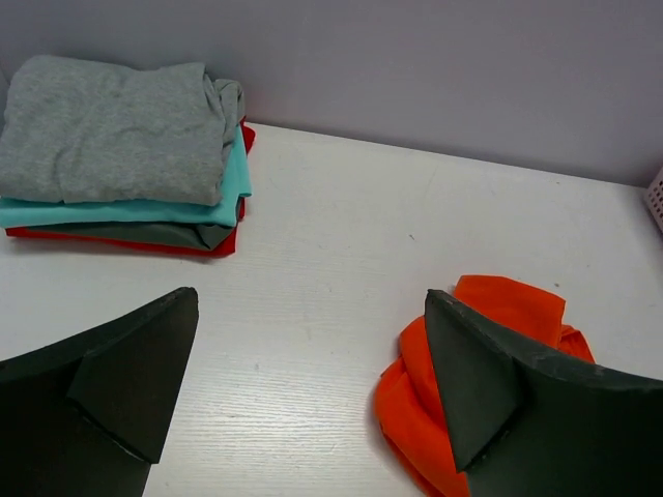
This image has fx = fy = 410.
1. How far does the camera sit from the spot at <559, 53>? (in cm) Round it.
About 50 cm from the camera.
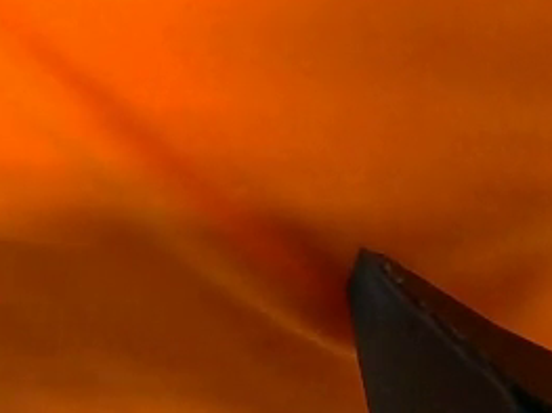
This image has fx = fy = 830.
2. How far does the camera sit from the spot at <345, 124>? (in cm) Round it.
About 14 cm from the camera.
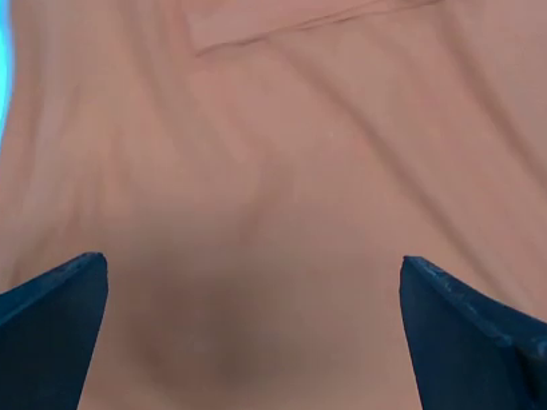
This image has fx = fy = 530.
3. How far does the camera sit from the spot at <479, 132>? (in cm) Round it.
About 30 cm from the camera.
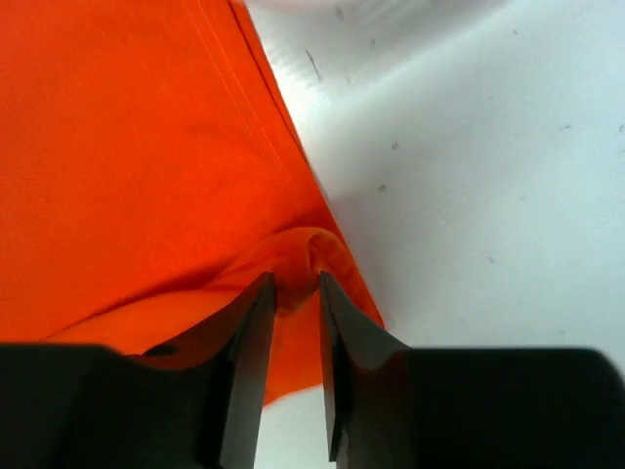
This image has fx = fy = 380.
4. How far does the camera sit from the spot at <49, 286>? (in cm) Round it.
About 22 cm from the camera.
